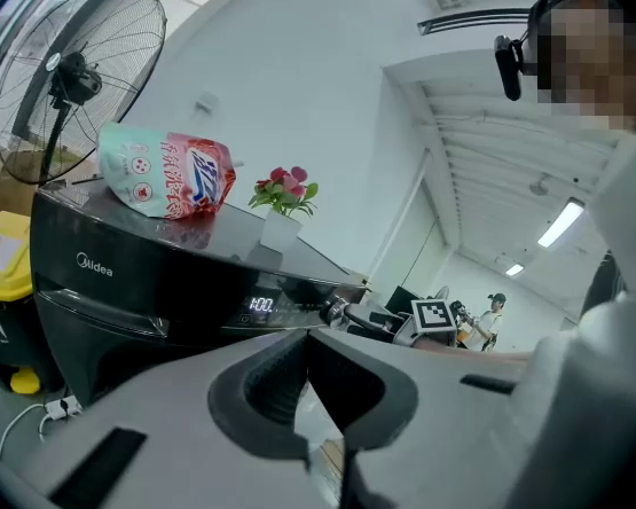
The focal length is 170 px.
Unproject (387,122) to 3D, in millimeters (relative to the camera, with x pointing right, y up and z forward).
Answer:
(631, 1135, 1226)

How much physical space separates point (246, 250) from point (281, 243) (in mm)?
85

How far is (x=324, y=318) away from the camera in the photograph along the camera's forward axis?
0.338 metres

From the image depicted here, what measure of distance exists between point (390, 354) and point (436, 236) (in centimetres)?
427.7

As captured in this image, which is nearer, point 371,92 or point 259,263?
point 259,263

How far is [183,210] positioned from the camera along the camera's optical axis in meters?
0.196

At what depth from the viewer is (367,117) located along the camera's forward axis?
109.4cm

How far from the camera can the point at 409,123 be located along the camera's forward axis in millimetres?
1396

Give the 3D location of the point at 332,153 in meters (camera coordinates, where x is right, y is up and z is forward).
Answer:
(0.111, 0.689, 1.070)

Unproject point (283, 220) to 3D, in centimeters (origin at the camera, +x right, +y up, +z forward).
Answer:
(-6.1, 6.0, 29.9)

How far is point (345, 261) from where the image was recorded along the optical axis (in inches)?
64.29

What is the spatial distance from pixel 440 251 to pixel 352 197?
161.07 inches

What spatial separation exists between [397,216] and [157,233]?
208.4 cm

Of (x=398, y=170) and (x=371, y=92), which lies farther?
(x=398, y=170)

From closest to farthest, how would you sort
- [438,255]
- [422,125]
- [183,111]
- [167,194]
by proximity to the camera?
[167,194] → [183,111] → [422,125] → [438,255]

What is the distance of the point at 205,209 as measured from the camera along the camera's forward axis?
0.292m

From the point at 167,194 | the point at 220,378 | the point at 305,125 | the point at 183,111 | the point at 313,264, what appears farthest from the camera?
the point at 305,125

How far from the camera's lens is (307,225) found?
1208 mm

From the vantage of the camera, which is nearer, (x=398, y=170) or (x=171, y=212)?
(x=171, y=212)

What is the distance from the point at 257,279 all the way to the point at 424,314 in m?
0.266

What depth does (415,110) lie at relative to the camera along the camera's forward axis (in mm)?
1326

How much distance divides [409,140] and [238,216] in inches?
75.13

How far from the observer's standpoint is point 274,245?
316 millimetres
